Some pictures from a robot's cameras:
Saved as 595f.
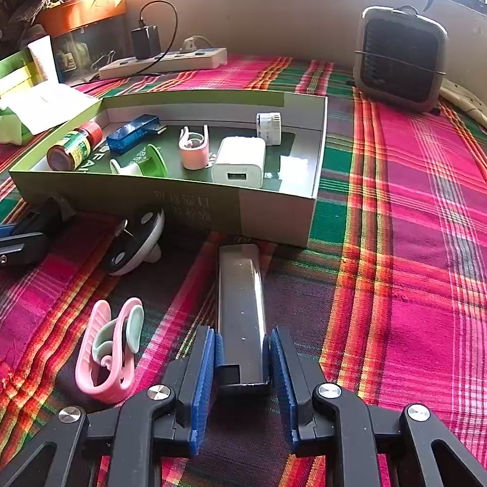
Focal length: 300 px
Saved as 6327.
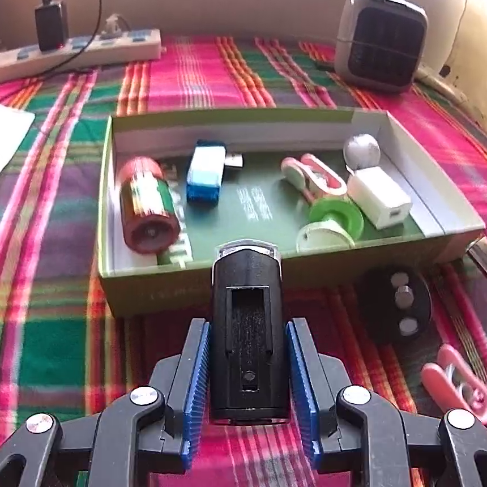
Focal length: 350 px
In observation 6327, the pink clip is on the right.
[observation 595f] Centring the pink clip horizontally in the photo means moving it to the right.
